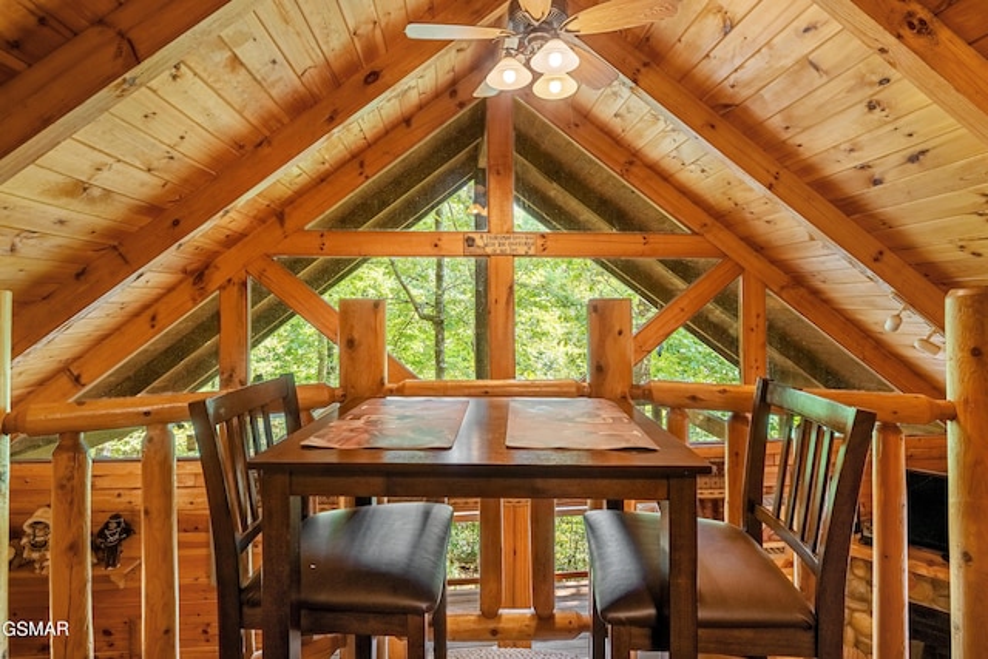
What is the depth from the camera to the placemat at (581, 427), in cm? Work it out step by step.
Edges: (504, 443), (656, 443)
Real size parallel to the image plane: about 34.0 cm
Apparent size = 656 - 504 = 152 px
Focal length: about 520 px
Distance from the camera = focal length * real size / apparent size = 520 * 34.0 / 152 = 116.3 cm
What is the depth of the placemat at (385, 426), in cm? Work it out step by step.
Edges: (303, 441), (455, 440)
Real size parallel to the image plane: about 34.0 cm
Apparent size = sqrt((455 - 303)^2 + (441 - 440)^2) = 152 px
Distance from the camera = focal length * real size / apparent size = 520 * 34.0 / 152 = 116.3 cm
